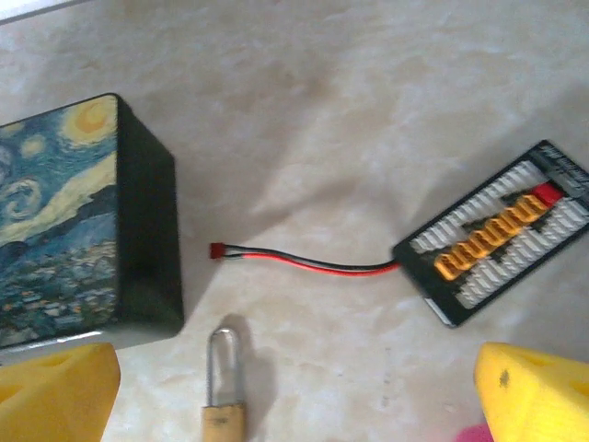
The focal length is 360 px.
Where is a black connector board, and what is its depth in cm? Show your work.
Location: (493, 237)
Edges: (473, 190), (531, 270)
Size in the image = sqrt((531 - 473)**2 + (270 - 190)**2) = 99 px
True size ~ 6.6 cm
Depth = focal length * true size / size in the image = 360 * 6.6 / 99 = 24.0 cm
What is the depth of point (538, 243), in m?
0.239
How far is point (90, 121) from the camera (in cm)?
26.7
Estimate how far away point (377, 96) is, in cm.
32.6
